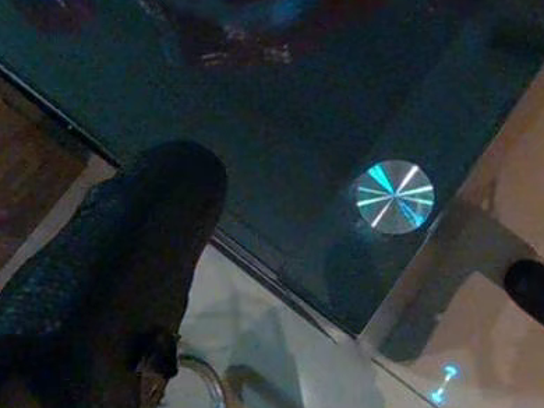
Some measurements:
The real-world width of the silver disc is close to 29 mm.
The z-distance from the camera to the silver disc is 208 mm.
